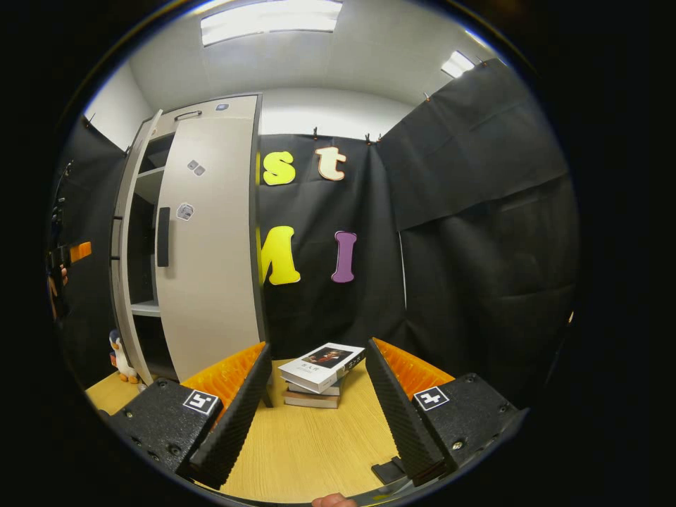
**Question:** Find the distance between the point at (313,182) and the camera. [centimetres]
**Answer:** 107.2

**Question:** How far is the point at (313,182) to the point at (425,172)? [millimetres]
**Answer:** 598

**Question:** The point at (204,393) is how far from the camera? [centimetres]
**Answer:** 5.7

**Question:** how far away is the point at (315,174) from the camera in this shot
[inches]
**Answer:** 42.6

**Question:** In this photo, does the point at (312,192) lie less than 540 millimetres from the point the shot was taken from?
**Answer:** No.

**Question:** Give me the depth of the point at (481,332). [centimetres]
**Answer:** 70.5

